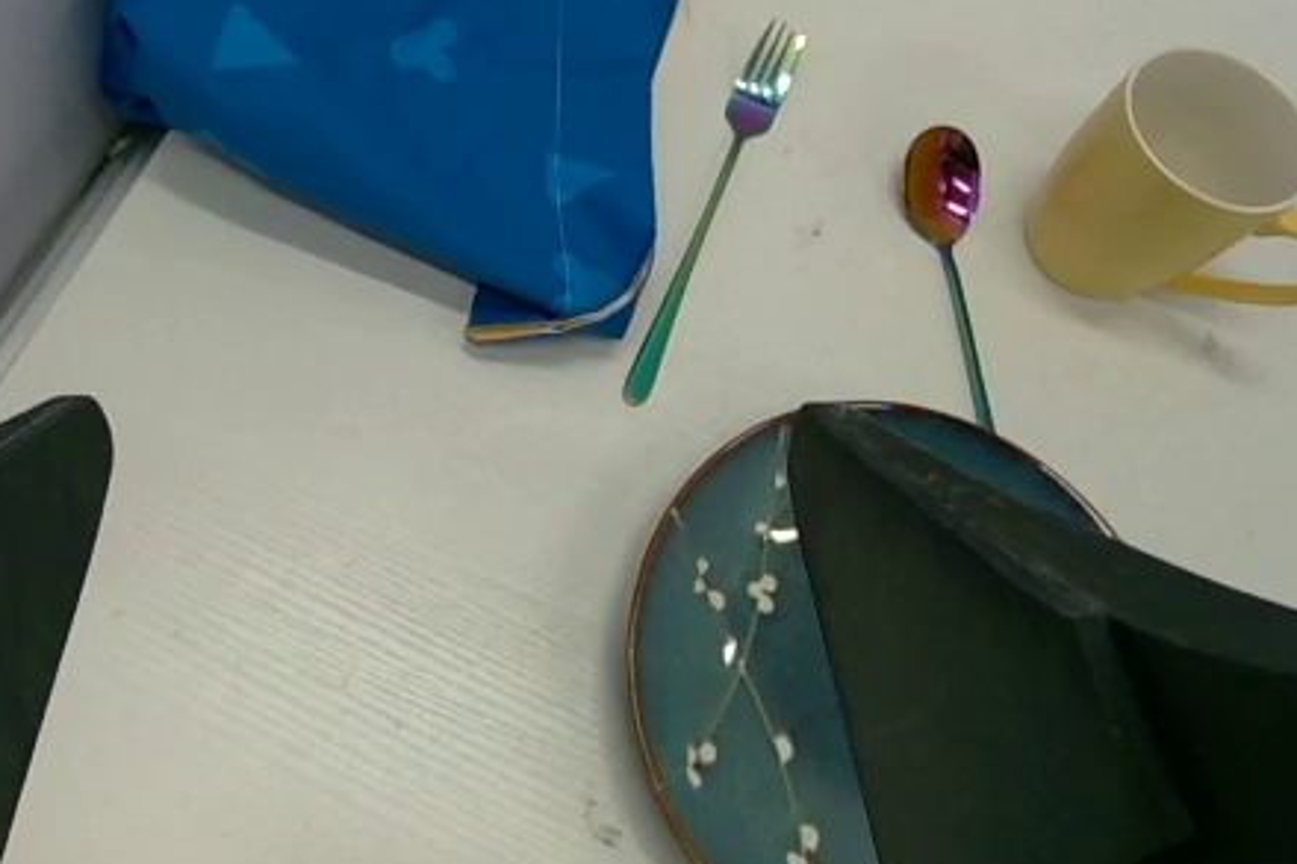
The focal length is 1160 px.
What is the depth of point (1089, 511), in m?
0.455
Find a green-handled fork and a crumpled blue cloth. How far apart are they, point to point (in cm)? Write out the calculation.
Green-handled fork: at (714, 207), depth: about 52.7 cm
Crumpled blue cloth: at (420, 7), depth: about 53.0 cm
Difference in the image plane: about 16.3 cm
Depth difference = 53.0 - 52.7 = 0.3 cm
Straight-line distance = sqrt(difference in the image plane^2 + depth difference^2) = sqrt(16.3^2 + 0.3^2) = 16.3 cm
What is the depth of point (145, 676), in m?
0.416
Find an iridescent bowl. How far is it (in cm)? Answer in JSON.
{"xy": [947, 243], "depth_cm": 52.8}
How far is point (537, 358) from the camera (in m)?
0.487
